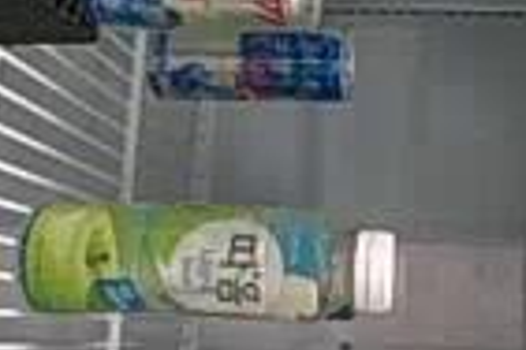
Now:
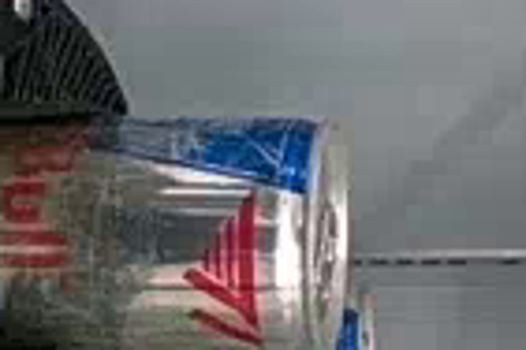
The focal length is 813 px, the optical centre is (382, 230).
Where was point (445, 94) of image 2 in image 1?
out of view
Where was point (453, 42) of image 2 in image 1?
out of view
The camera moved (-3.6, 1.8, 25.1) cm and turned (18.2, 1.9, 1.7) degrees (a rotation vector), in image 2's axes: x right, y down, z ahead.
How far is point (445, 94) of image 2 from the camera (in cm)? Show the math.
Match in image 1: out of view, so can't triangulate
Depth ≈ 30.3 cm
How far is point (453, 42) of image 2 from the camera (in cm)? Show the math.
Match in image 1: out of view, so can't triangulate
Depth ≈ 27.4 cm
